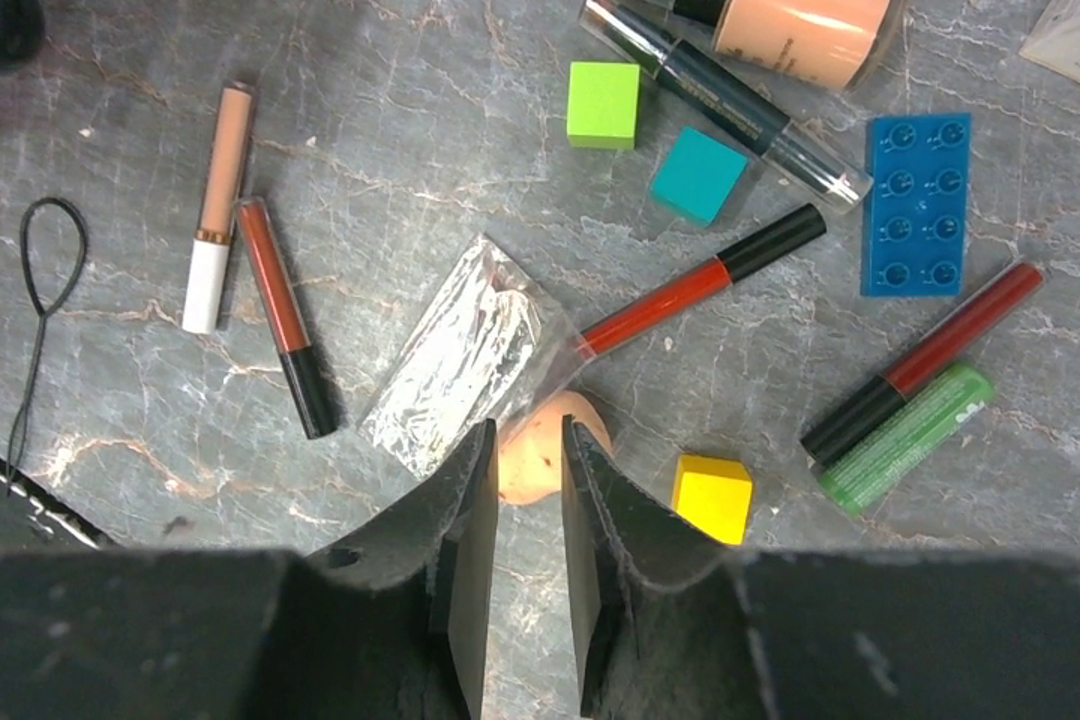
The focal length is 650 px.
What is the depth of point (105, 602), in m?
0.03
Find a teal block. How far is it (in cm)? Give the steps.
Location: (704, 165)
Opposite edges: (676, 211), (718, 142)
Size in pixels = sqrt((718 - 676)^2 + (211 - 142)^2) = 81 px
Physical size: about 2.7 cm
Depth = focal length * physical size / size in pixels = 650 * 2.7 / 81 = 21.7 cm
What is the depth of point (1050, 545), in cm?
24.7
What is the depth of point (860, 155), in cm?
23.9
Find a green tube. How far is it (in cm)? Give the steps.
Location: (872, 468)
Opposite edges: (834, 500), (982, 375)
Size in pixels = sqrt((982 - 834)^2 + (500 - 375)^2) = 194 px
Physical size: about 6.8 cm
Depth = focal length * physical size / size in pixels = 650 * 6.8 / 194 = 22.8 cm
